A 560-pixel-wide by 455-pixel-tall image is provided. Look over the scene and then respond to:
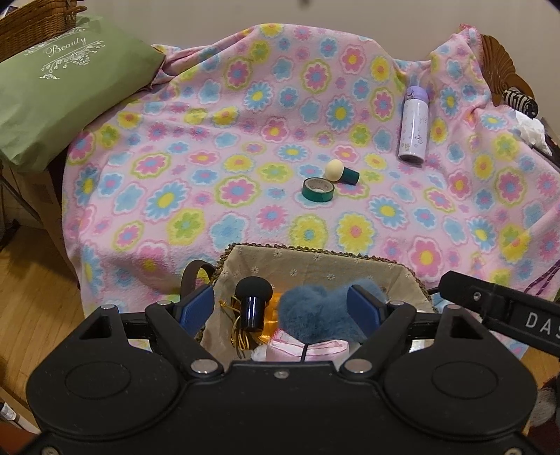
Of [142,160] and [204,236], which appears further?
[142,160]

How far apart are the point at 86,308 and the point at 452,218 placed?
629mm

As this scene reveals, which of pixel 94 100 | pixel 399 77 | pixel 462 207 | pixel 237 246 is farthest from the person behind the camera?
pixel 399 77

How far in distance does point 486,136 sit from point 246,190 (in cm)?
48.4

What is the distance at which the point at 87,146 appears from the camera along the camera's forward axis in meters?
0.352

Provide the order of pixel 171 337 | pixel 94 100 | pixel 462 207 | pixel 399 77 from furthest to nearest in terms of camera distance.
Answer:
pixel 399 77
pixel 462 207
pixel 94 100
pixel 171 337

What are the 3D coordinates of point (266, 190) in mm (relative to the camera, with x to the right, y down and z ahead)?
(-24, -57, 393)

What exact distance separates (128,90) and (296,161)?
1.336 ft

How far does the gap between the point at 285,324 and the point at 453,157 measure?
0.510 m

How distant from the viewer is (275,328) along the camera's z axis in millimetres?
245

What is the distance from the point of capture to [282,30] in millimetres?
463

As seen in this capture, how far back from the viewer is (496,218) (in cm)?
34.0

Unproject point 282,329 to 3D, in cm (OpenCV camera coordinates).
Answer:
(0.0, 9.5, 23.3)

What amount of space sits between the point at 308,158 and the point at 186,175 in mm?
235

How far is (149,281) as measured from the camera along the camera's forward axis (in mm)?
303

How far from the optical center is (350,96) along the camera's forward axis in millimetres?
519

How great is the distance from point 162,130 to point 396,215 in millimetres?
469

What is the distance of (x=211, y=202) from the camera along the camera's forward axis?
1.159 feet

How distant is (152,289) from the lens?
0.308 m

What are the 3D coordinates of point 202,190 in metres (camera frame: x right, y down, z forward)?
(-0.117, -0.056, 0.369)

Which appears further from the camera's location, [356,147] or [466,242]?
[356,147]

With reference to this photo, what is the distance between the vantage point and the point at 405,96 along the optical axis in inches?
20.64

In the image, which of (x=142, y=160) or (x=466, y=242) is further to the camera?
(x=142, y=160)
